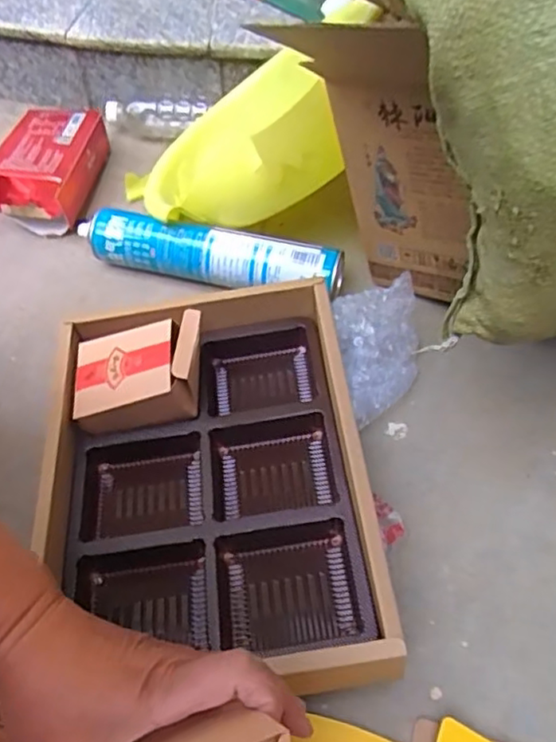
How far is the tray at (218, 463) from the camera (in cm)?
55.4
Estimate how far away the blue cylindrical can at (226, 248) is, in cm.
73.7
